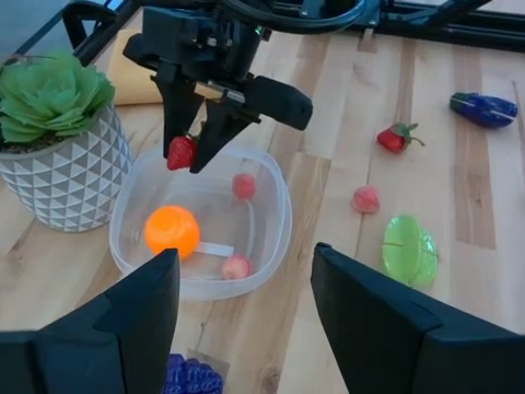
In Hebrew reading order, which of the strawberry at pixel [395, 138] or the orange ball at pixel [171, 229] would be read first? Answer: the strawberry
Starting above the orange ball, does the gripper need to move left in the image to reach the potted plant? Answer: yes
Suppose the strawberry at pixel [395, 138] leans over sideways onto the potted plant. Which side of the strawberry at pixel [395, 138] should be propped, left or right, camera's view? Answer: left
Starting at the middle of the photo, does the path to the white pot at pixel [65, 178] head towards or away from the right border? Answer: away from
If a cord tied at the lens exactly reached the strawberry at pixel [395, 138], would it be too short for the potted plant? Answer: no
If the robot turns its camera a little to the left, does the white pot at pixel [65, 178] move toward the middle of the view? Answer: yes
